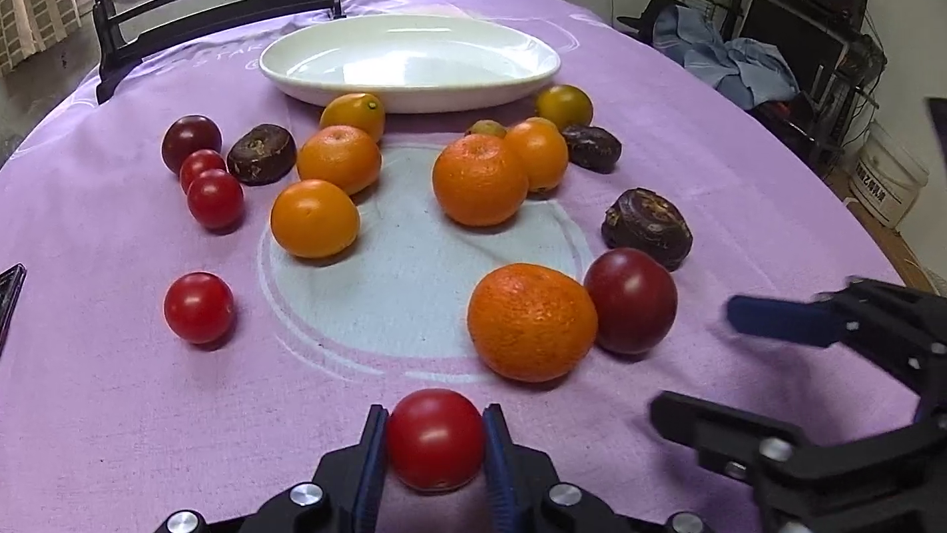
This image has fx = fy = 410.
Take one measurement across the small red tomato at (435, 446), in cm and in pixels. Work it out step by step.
Actual size ≈ 3.0 cm
Opposite edges: (435, 388), (435, 492)
Apparent size = 492 − 388 = 104 px
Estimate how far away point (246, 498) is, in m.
0.115
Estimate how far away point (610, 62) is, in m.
0.368
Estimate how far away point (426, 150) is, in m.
0.234
